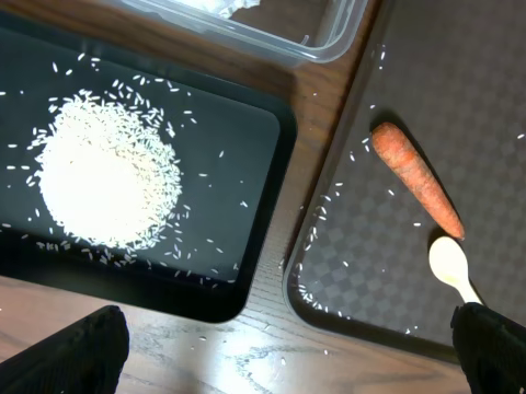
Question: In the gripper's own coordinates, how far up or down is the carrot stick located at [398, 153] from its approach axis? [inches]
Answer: It's 1.0 in down in the gripper's frame.

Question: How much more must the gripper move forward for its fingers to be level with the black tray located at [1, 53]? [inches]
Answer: 8.7 in or so.

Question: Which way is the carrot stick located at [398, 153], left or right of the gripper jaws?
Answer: Easy: right.

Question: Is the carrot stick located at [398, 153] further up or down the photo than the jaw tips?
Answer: In the photo, the carrot stick located at [398, 153] appears further up.

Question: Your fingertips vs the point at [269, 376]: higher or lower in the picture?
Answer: The fingertips are higher in the picture.

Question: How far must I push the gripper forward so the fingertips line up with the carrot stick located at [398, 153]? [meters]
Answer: Approx. 0.208 m.

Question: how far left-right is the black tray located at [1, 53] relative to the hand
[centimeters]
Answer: Maybe 22.0 cm left.

